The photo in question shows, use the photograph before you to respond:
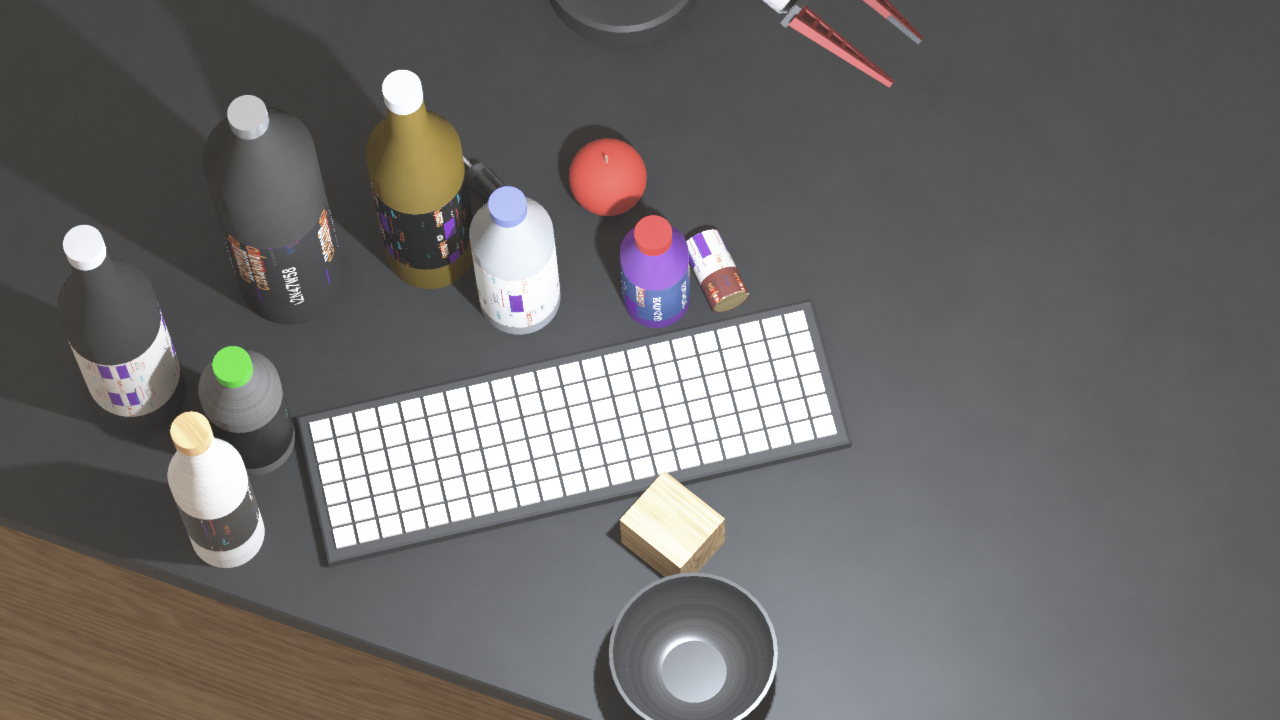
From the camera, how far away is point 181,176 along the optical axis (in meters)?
3.296

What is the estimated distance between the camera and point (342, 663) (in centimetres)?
377.9

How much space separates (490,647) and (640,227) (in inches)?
14.05

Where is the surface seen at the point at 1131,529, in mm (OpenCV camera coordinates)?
(397, 137, 3156)

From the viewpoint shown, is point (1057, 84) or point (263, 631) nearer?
point (1057, 84)

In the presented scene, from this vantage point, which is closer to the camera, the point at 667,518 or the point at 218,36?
the point at 667,518

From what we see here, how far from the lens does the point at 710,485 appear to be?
3179 mm

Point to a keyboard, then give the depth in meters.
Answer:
(571,432), 3.181 meters

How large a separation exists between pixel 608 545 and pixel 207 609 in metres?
0.759

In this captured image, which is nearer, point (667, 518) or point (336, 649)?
point (667, 518)

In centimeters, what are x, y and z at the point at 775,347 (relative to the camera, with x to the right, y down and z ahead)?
(11.1, -1.0, 320.5)

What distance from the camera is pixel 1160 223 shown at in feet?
10.686

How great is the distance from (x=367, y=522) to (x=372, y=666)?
64.4 centimetres

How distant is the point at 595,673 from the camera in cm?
312.1

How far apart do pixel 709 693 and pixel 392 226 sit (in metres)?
0.453

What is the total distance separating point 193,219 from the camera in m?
3.281

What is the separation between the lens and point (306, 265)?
3.148 metres

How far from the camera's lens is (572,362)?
3208 mm
